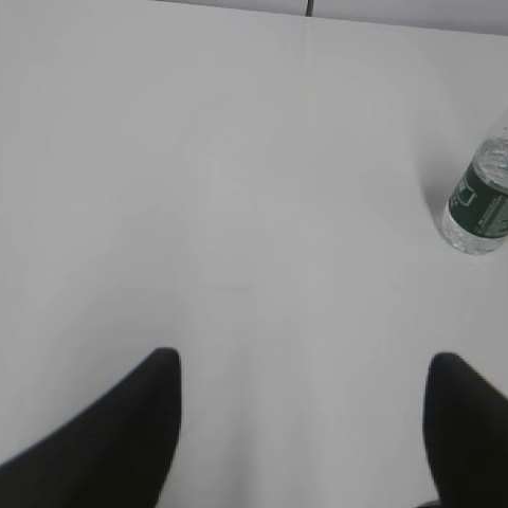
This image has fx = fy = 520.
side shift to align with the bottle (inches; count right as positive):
+5.4
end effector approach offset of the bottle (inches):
10.3
